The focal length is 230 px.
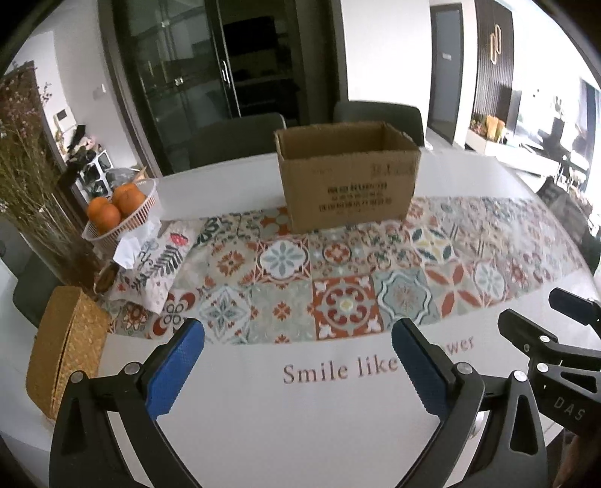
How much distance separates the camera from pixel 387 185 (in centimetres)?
35.6

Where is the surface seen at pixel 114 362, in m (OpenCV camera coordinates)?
(-0.323, 0.189, 0.278)

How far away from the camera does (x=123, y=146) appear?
50.08 inches

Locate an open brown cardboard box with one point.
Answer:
(348,176)

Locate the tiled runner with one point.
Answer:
(338,270)

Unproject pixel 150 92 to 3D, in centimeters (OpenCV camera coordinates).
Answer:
(-106.6, -118.1, 109.4)

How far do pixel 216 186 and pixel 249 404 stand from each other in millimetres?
537

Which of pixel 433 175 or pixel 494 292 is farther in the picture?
pixel 433 175

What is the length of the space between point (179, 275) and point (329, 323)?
286mm

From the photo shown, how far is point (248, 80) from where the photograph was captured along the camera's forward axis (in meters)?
2.384

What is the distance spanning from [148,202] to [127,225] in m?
0.080

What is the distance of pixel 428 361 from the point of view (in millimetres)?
73

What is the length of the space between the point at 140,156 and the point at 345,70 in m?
1.589

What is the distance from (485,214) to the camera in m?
0.412

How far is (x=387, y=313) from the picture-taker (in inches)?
11.98

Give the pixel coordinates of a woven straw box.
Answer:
(66, 349)

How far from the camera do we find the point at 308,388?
0.822ft

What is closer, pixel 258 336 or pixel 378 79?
pixel 258 336

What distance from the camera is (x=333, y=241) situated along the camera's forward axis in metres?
0.404

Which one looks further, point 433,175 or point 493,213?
point 433,175
